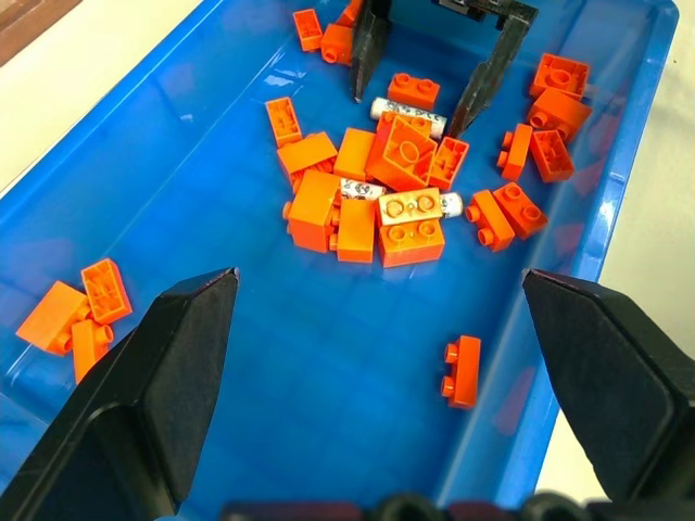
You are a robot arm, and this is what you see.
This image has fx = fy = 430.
Q: Please work out how wide the orange block @ 525,216 is.
A: 1.7 cm
Q: What's the distance from my viewpoint to the orange block @ 525,216?
A: 22.2 cm
Q: How long is the orange block @ 525,216, measured along its longest visible side?
A: 3.1 cm
